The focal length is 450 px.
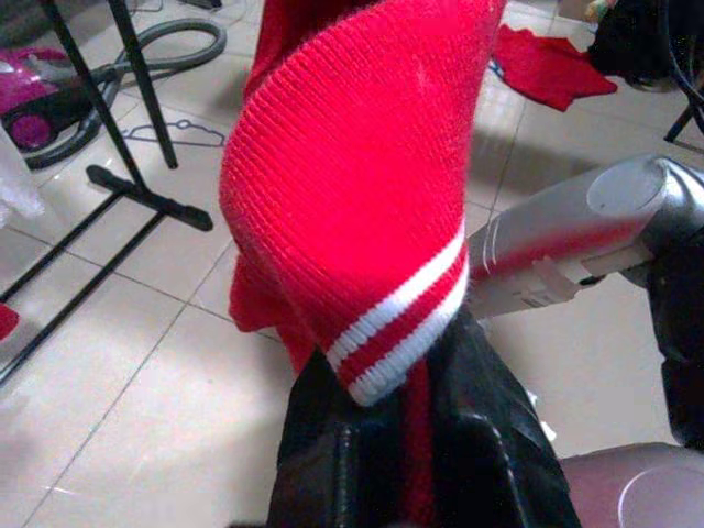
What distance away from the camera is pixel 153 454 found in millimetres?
784

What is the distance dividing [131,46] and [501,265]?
89.6cm

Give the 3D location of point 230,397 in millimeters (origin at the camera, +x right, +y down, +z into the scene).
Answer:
(-245, 255, 851)

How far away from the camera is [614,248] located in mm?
312

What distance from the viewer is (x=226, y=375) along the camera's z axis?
0.87 meters

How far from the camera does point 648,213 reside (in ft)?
0.94

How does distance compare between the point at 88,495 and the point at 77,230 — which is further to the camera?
the point at 77,230

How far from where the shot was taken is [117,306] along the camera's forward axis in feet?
3.05

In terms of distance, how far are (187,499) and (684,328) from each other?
77.7 cm

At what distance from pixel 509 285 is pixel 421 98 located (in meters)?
0.35

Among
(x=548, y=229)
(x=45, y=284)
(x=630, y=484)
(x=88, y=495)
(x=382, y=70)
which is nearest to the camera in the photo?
(x=382, y=70)

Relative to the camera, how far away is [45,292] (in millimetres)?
935

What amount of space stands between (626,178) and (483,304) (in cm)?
16.6

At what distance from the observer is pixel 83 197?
1081 millimetres

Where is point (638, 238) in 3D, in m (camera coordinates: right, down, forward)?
(0.189, -0.018, 0.297)

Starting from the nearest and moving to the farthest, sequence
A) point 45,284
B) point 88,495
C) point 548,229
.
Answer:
1. point 548,229
2. point 88,495
3. point 45,284

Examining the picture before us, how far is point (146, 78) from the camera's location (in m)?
0.95

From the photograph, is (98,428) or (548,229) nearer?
(548,229)

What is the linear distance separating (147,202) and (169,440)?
566mm

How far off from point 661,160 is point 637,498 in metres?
0.21

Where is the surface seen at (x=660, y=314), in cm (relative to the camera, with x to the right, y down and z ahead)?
(19.5, 3.1, 28.5)

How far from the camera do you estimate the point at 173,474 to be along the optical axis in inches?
30.29

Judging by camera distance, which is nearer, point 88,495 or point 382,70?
point 382,70
